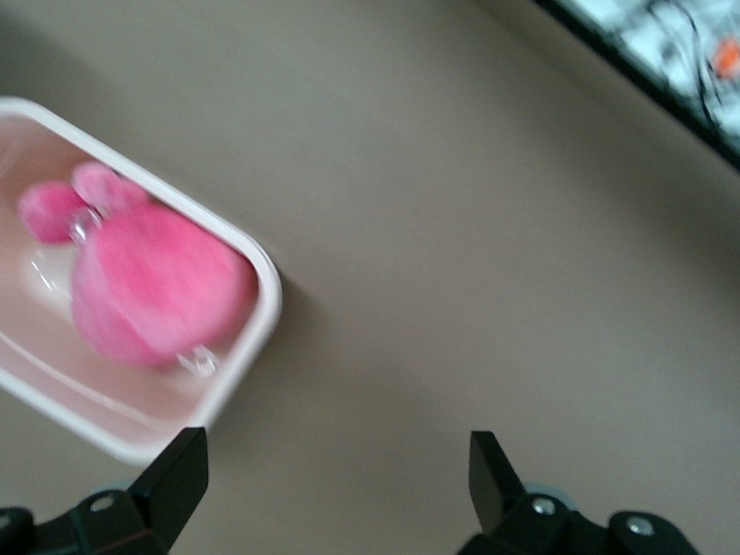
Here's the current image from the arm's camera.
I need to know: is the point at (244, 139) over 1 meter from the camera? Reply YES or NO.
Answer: NO
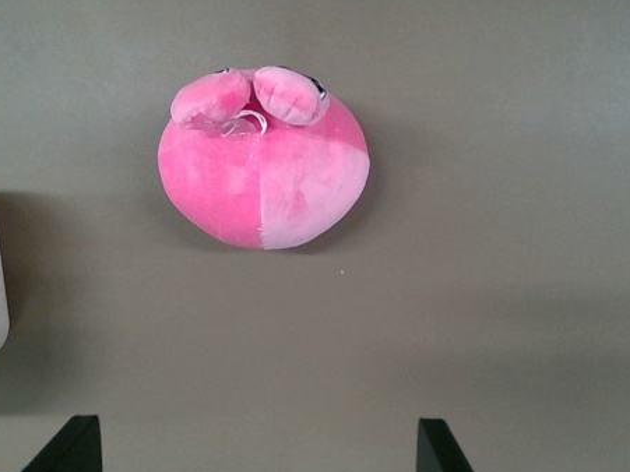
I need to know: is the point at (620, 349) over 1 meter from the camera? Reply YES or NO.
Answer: NO
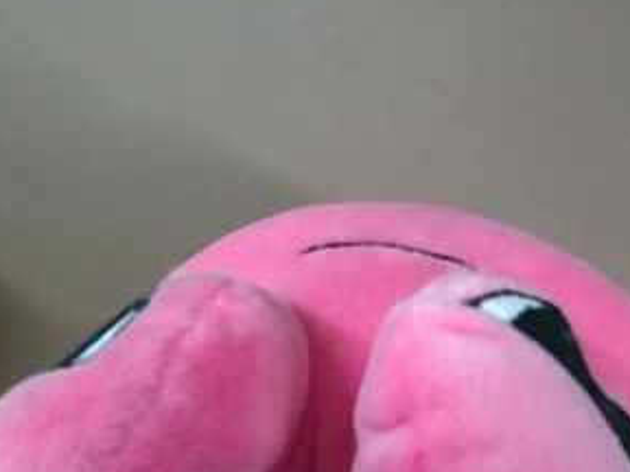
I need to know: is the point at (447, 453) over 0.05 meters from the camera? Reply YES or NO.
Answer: YES
